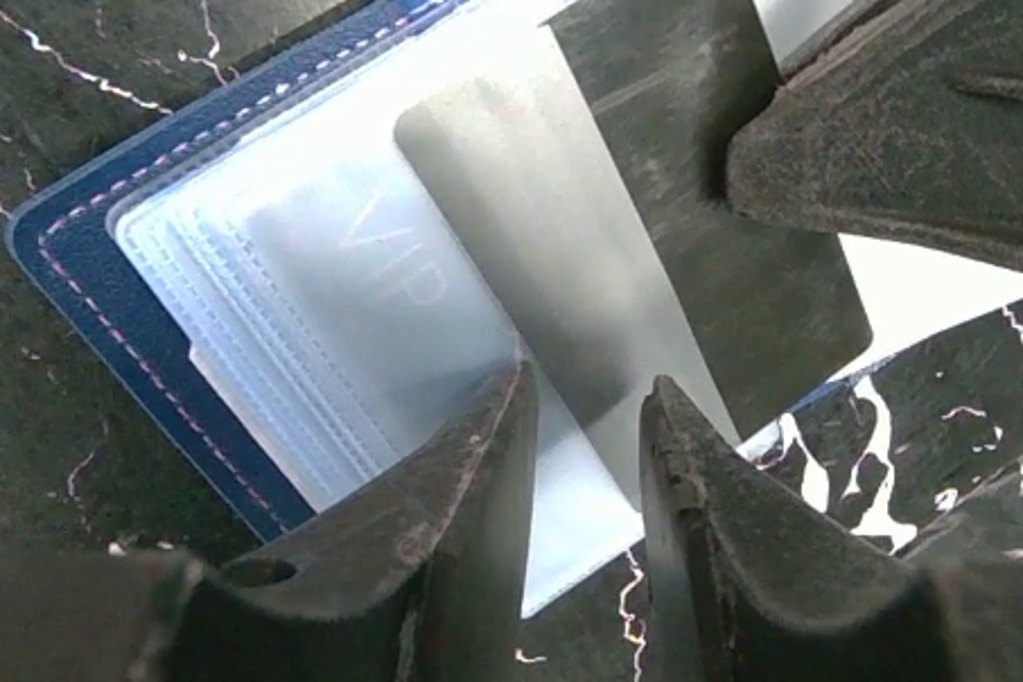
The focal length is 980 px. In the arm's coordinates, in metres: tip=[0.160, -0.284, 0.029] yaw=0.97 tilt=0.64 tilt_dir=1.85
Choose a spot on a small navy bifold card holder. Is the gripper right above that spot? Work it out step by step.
Small navy bifold card holder: pixel (423, 208)
Spot straight below the gripper: (558, 368)
Gap right in the image ≈ -0.019 m
Gap up in the image ≈ 0.028 m
Image right, in the arm's axes = (cos(yaw), sin(yaw)) = (cos(0.97), sin(0.97)) = (0.565, 0.825)
Image up, in the arm's axes = (-sin(yaw), cos(yaw)) = (-0.825, 0.565)
Move = gap right * image right + gap up * image up = -0.019 * (0.565, 0.825) + 0.028 * (-0.825, 0.565) = (-0.034, 0.000) m
Target = tip + move = (0.160, -0.284) + (-0.034, 0.000) = (0.126, -0.284) m
Distance to move = sqrt((-0.034)^2 + 0.000^2) = 0.034 m
Lined up (within 0.02 m)? 0.034 >= 0.02, so no
